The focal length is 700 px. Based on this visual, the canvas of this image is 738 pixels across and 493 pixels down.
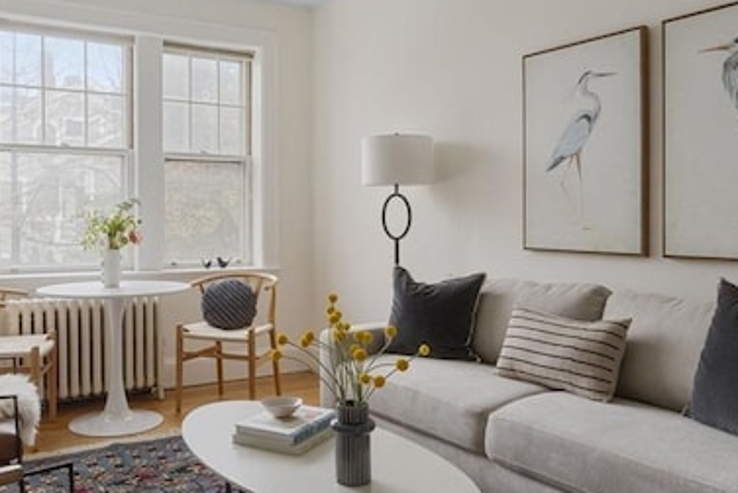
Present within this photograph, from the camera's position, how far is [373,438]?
233 centimetres

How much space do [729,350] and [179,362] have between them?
2844mm

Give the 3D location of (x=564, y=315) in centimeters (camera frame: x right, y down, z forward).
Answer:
(85, 30, 319)

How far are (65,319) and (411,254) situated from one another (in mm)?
2168

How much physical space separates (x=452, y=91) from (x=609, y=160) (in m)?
1.15

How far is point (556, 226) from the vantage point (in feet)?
11.8

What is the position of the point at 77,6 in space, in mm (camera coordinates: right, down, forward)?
(-1857, -1528, 4195)

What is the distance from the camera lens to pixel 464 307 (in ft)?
11.6

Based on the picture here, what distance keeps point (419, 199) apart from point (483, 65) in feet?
3.00

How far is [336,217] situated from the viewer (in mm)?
5093

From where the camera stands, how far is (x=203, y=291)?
4.47 metres

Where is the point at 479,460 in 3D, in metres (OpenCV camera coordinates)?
(0.42, 0.82, 2.80)

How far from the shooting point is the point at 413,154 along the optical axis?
398cm

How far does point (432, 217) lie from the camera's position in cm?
433

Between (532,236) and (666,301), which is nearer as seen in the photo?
(666,301)

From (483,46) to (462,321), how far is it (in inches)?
61.8

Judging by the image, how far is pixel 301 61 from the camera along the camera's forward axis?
17.2ft

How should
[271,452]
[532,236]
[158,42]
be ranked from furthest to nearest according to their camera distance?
[158,42] → [532,236] → [271,452]

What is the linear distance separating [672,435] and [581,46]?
190 cm

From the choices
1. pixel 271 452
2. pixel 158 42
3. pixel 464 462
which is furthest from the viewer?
pixel 158 42

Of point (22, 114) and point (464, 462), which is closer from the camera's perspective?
point (464, 462)

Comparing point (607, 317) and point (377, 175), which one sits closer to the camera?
point (607, 317)

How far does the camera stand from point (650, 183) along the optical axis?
321cm
